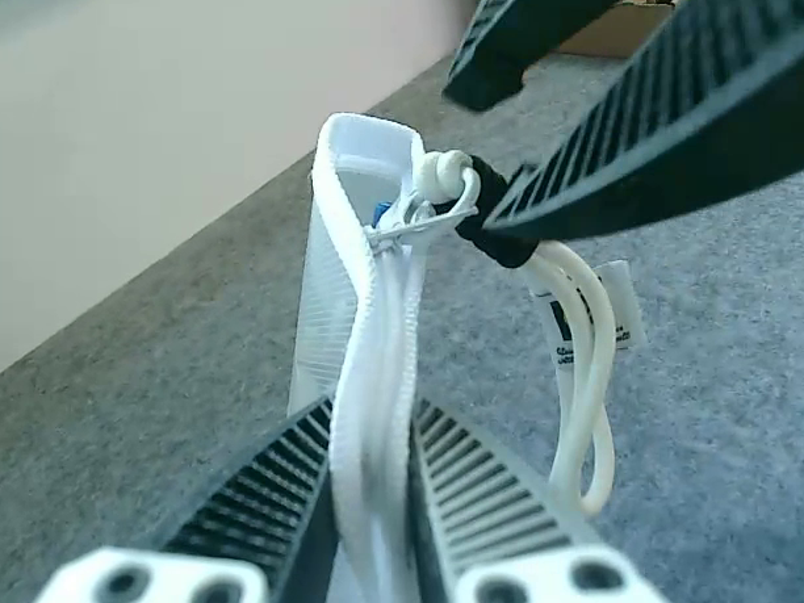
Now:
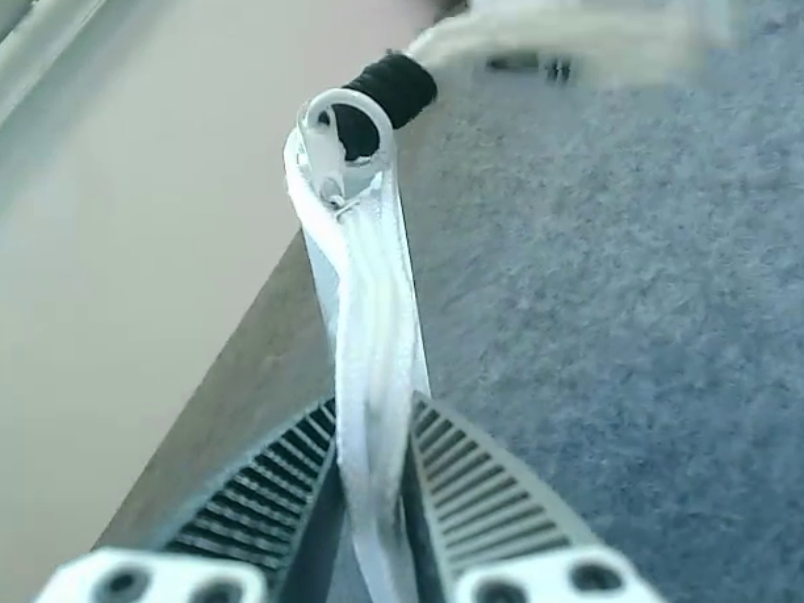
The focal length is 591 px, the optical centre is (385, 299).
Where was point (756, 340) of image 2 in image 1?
[645, 437]
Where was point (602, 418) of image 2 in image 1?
hidden
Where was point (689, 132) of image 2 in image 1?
[642, 242]
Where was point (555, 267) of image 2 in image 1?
[494, 315]
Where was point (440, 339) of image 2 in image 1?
hidden
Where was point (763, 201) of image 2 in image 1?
[686, 324]
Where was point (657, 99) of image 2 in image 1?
hidden
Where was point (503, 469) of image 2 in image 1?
on the gripper
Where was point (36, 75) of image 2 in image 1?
out of view
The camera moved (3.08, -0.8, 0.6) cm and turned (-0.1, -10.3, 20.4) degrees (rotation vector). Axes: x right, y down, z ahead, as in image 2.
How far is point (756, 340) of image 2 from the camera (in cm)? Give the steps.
Same point in image 1: (645, 437)
Lens distortion: small
With the camera's turn undone = (645, 437) rotated by (0.1, 10.3, -20.4) degrees = (819, 321)
Disparity in x = 819 - 756 = 63 px
Pixels from centre = 819 - 385 = 434 px
Depth = (focal length · move right - pixels from centre · move ahead) / disparity = (591 · 3.08 - 434 · 0.6) / 63 = (1820.28 - 260.4) / 63 = 1559.88 / 63 = 24.8 cm
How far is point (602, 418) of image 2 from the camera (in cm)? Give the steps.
Same point in image 1: hidden, so can't triangulate
Estimated depth ≈ 26.8 cm
